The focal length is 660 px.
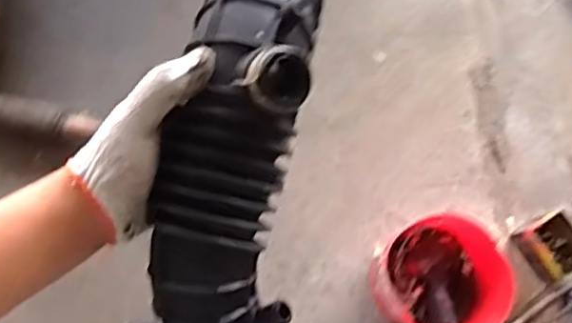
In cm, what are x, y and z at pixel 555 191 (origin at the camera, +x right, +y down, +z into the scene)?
(64.3, 7.3, 164.5)

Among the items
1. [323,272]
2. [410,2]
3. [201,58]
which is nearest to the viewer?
[201,58]

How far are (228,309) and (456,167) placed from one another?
1.274m

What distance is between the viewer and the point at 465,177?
1.651 meters

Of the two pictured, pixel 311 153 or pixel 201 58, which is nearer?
pixel 201 58

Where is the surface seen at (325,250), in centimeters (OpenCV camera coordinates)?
(9.3, 20.9, 157.8)

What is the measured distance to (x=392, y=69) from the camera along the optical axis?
1695 millimetres

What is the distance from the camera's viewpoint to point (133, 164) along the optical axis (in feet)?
1.417

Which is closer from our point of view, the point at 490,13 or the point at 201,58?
the point at 201,58

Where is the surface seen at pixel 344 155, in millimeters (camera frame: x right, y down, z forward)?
(140, -14, 1638)

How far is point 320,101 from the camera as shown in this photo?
166.5 centimetres

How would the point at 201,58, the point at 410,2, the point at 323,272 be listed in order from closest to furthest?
the point at 201,58 → the point at 323,272 → the point at 410,2

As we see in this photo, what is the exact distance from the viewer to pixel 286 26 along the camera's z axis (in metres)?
0.449

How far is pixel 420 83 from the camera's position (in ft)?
5.508

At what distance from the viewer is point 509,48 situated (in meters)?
1.743

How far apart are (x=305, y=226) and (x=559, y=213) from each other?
0.582 m

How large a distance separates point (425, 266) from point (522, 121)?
1.499 feet

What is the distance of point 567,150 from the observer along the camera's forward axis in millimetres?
1681

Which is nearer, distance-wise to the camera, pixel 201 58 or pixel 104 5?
pixel 201 58

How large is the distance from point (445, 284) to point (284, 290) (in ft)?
1.212

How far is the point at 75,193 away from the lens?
0.431 metres

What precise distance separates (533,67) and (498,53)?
0.299 ft

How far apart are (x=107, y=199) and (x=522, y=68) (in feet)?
4.945
